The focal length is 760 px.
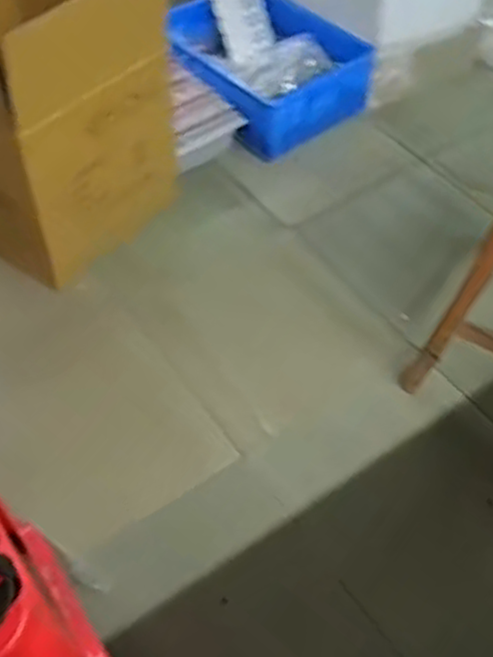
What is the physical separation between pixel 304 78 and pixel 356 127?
168 mm

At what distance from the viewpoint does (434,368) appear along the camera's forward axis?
1327 mm

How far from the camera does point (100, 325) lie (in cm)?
144.2

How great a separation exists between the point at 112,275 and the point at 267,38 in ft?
2.468

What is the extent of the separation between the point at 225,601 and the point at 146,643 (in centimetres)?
12.0

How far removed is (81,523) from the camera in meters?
1.393

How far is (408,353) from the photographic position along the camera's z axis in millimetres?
1389

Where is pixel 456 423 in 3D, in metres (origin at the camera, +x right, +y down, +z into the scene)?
(0.364, 0.165, 1.313)

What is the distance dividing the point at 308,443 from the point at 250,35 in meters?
1.012

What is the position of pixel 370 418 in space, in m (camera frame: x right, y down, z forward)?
(0.222, 0.160, 1.352)

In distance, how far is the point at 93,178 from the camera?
1.379m

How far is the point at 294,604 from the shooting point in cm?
106.7

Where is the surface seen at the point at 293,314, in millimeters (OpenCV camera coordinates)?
(89, -27, 1417)

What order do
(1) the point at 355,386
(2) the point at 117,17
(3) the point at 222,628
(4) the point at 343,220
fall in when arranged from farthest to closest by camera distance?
(4) the point at 343,220 > (1) the point at 355,386 > (2) the point at 117,17 > (3) the point at 222,628

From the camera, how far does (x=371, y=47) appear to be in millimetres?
1622

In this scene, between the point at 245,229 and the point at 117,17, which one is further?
the point at 245,229

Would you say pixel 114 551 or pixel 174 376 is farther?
pixel 174 376

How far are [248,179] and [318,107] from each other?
22.3 cm

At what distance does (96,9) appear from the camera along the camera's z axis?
3.785 feet

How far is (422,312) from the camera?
1.438 meters

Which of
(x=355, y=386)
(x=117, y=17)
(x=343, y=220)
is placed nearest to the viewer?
(x=117, y=17)

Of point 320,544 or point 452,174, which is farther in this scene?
point 452,174

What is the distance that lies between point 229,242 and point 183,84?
1.620 feet
